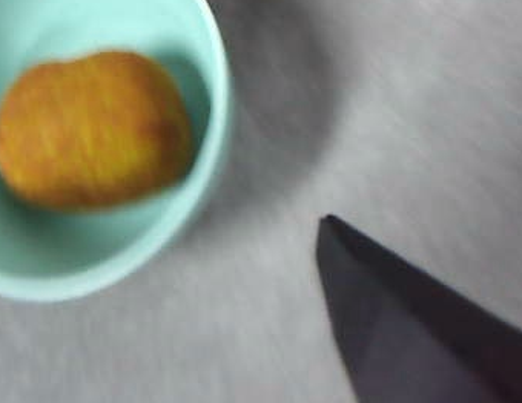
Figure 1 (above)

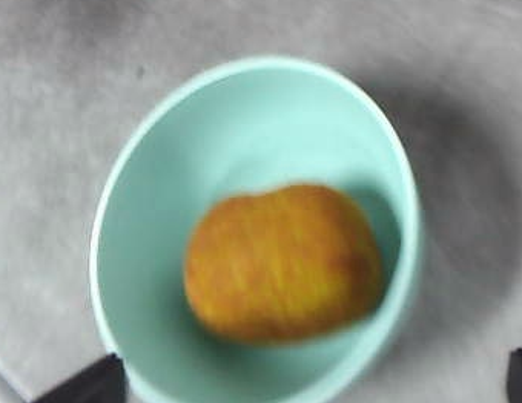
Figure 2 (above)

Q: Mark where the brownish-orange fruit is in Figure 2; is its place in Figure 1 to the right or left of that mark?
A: left
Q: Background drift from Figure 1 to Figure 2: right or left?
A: right
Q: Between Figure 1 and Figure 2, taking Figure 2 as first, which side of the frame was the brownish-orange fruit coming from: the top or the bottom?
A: the bottom
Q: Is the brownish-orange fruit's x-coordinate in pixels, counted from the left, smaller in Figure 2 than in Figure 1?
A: no
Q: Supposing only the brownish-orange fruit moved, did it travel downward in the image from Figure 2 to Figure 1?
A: no
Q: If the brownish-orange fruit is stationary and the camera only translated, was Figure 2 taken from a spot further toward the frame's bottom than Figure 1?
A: no
